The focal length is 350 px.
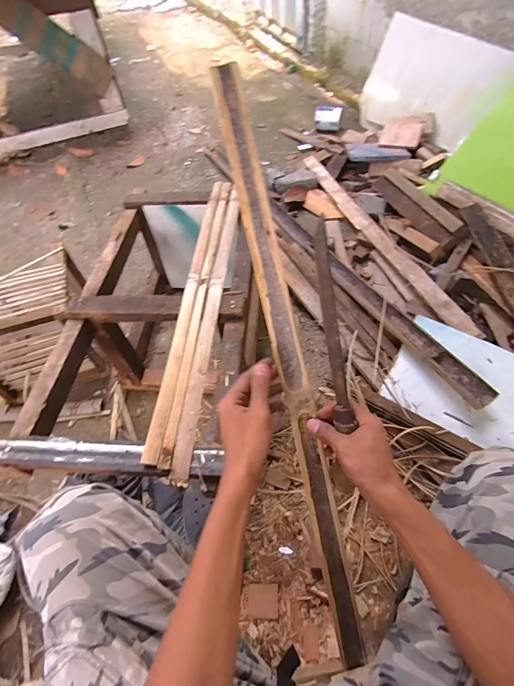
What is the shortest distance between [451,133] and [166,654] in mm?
1909

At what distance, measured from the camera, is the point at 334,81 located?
2.177 m

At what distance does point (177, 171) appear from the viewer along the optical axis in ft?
5.873

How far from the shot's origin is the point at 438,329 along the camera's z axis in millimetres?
984

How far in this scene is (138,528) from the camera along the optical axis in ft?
1.409

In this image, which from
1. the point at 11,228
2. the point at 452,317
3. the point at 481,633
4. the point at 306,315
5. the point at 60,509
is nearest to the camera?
the point at 481,633

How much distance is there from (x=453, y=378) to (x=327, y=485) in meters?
0.570

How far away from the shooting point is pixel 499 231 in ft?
3.572

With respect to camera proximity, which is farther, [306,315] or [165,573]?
[306,315]

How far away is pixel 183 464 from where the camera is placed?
0.563 meters

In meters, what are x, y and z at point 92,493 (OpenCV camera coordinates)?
(-0.198, 0.182, 0.417)

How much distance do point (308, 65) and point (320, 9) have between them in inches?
10.64

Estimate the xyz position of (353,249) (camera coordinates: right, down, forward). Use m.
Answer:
(0.370, -0.357, 1.323)

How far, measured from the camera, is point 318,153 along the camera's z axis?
1.696 m

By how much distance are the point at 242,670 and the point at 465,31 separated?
79.33 inches

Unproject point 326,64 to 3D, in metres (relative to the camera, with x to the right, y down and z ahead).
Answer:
(0.433, -1.740, 2.164)

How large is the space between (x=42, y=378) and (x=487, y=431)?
3.432 ft

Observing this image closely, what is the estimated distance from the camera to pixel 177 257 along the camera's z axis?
1.174 meters

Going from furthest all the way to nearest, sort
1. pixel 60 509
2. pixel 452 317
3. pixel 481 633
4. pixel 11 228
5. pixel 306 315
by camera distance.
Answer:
pixel 11 228 > pixel 306 315 > pixel 452 317 > pixel 60 509 > pixel 481 633

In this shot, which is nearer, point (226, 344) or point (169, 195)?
point (226, 344)

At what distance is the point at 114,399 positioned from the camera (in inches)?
41.38

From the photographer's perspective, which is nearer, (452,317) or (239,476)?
(239,476)

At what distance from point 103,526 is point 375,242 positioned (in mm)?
1207
